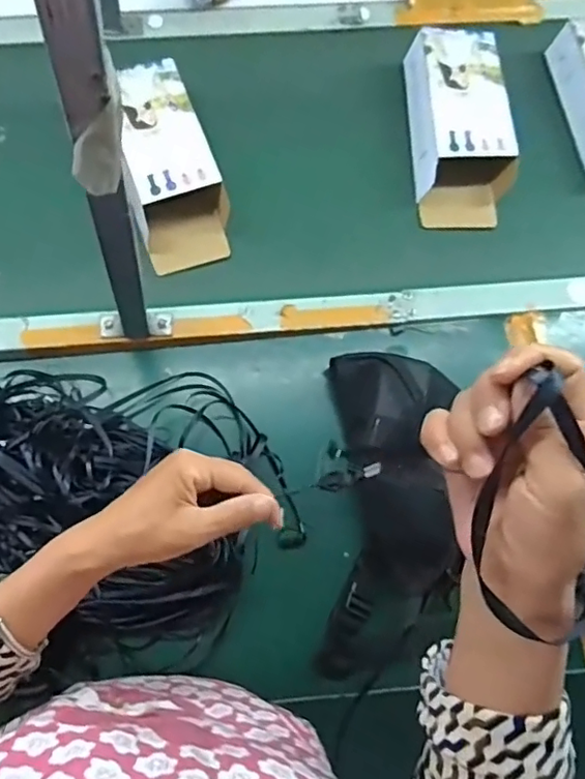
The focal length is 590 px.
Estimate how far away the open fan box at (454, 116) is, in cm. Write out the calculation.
Edge pixels: (452, 28), (472, 230)
Actual size ≈ 25.4 cm
Size in the image = √((472 − 452)² + (230 − 28)²) = 203 px
Distance from the camera = focal length × actual size ÷ size in the image = 590 × 25.4 ÷ 203 = 73.8 cm
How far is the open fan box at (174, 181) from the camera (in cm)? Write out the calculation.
Edge pixels: (138, 64), (197, 267)
Actual size ≈ 25.5 cm
Size in the image = √((197 − 138)² + (267 − 64)²) = 211 px
Distance from the camera = focal length × actual size ÷ size in the image = 590 × 25.5 ÷ 211 = 71.3 cm
